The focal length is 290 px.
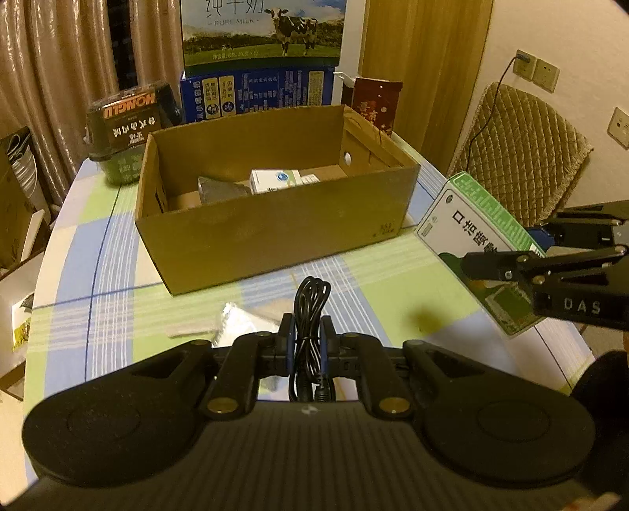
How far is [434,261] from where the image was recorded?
402mm

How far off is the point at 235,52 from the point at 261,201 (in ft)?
0.984

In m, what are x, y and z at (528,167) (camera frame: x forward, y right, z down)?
(0.680, 0.661, -0.253)

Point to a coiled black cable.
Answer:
(310, 310)

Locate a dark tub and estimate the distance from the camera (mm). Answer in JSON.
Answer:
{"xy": [125, 133], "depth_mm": 405}

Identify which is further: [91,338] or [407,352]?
[91,338]

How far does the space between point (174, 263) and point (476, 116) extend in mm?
994

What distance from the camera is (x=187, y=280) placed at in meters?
0.326

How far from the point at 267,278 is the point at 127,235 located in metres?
0.243

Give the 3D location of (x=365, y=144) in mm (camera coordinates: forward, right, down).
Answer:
(434, 86, -167)

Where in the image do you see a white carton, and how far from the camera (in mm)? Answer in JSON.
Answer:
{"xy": [274, 179], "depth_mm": 392}

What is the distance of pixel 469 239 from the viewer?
0.562 feet

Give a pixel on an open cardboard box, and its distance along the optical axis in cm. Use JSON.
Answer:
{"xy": [274, 219], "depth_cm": 30.8}

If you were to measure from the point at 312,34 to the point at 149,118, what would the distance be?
1.029ft

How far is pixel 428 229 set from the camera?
19.1cm

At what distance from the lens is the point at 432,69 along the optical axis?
725 mm

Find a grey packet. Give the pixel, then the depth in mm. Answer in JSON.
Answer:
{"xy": [220, 191], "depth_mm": 400}

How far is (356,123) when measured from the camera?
438mm

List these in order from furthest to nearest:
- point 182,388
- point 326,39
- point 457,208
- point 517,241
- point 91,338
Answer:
point 326,39
point 91,338
point 457,208
point 517,241
point 182,388

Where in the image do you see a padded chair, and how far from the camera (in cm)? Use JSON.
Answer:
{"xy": [523, 153], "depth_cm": 68.8}

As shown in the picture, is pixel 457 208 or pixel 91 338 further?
pixel 91 338

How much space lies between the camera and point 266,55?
40.5 centimetres

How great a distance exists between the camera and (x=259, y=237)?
0.319 m
